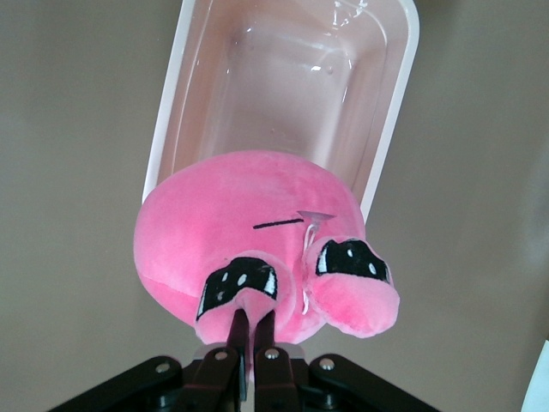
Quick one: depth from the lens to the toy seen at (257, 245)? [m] 0.215 meters
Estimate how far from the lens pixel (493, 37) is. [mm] 471 millimeters
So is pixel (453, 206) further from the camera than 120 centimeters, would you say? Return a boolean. false
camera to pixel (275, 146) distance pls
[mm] 471 millimeters
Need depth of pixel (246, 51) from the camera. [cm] 44.5 centimeters
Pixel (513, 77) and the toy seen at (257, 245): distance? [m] 0.495 meters
